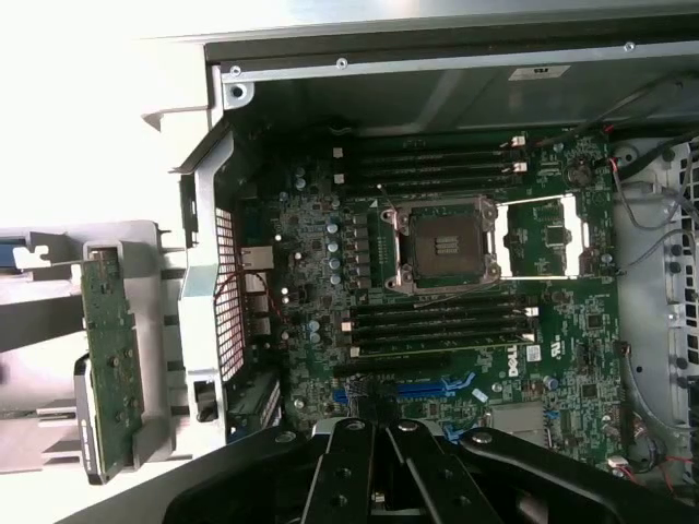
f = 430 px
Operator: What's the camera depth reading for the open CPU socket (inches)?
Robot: It's roughly 13.8 inches from the lens.
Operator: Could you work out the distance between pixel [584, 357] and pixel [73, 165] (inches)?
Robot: 18.1 inches
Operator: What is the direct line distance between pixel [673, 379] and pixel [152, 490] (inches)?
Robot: It's about 17.3 inches.
